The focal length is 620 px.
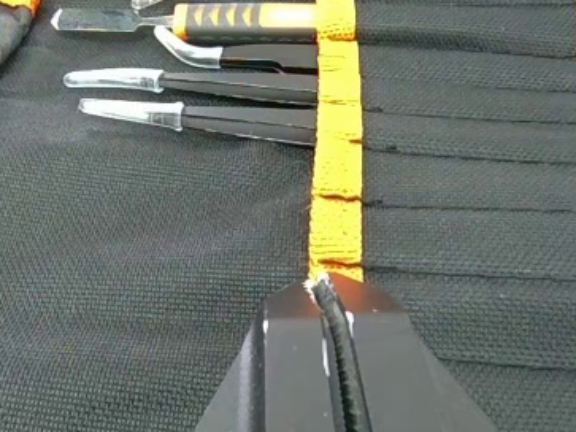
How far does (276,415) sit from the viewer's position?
0.202 ft

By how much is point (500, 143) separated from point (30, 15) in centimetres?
13.7

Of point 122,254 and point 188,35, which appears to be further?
point 188,35

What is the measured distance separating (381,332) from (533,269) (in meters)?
0.054

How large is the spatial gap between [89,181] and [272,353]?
3.34 inches

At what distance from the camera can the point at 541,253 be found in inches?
4.67

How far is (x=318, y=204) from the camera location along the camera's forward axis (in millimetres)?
129

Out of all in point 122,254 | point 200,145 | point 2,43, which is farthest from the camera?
point 2,43

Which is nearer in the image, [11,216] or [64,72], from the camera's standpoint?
[11,216]

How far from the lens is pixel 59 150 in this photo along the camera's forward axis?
5.71 inches

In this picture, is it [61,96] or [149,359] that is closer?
[149,359]

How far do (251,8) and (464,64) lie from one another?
59 millimetres

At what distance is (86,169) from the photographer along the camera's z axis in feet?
0.463

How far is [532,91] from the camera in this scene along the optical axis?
15.4 centimetres

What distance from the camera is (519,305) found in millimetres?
111

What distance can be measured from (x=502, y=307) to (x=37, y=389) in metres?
0.083

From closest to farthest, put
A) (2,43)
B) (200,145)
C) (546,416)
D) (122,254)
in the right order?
(546,416) → (122,254) → (200,145) → (2,43)

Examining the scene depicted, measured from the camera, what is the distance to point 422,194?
13.0 cm

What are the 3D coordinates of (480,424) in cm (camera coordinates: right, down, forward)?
(2.0, 2.2, 6.6)

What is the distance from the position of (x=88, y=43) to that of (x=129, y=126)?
4.1 centimetres

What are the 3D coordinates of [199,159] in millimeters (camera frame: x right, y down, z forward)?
(-21, -13, 144)

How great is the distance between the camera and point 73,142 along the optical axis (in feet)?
0.482

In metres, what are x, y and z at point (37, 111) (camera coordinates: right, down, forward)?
(-0.063, -0.026, 0.155)
